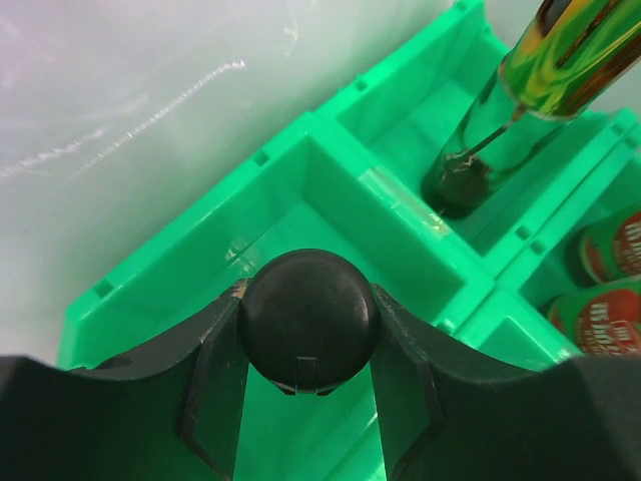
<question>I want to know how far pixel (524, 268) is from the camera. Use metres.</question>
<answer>It's 0.181 m away.</answer>
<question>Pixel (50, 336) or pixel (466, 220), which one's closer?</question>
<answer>The closer one is pixel (50, 336).</answer>
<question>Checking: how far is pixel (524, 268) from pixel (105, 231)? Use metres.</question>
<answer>They're about 0.194 m apart.</answer>
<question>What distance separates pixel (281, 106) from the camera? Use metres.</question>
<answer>The camera is 0.214 m from pixel (281, 106).</answer>
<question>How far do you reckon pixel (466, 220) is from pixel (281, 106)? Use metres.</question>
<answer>Just about 0.145 m.</answer>
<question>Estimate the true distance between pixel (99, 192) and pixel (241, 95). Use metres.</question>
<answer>That's roughly 0.076 m.</answer>
